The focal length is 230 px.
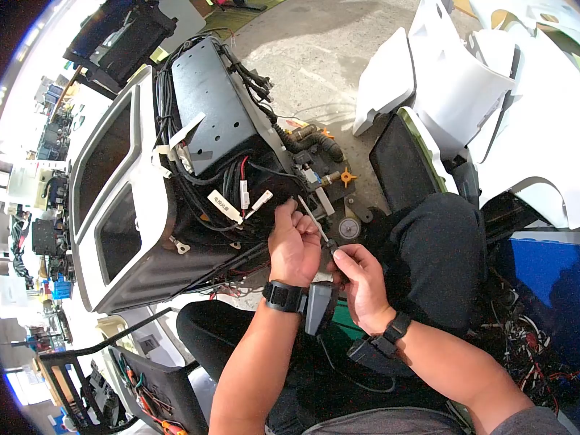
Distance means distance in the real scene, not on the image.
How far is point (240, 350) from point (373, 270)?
0.210 m

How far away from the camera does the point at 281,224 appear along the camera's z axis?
0.975ft

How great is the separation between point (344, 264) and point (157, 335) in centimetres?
119.9

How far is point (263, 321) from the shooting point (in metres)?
0.261

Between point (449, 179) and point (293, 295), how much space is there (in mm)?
423

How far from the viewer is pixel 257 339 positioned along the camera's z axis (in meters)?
0.251

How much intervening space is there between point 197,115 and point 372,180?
660 mm

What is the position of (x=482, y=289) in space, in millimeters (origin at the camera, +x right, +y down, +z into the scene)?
(497, 186, 399)

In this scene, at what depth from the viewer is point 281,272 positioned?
0.927 feet

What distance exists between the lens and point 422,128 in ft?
1.407

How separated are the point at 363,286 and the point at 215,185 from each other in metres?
0.211

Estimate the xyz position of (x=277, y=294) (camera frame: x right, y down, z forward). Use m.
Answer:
(-0.017, 0.095, 0.268)

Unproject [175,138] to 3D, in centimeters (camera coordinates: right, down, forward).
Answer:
(-13.5, -9.2, 22.6)

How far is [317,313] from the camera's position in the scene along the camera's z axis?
25.1cm

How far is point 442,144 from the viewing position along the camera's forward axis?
45.4 centimetres

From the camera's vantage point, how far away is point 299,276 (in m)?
0.281

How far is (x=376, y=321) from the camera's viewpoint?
9.83 inches
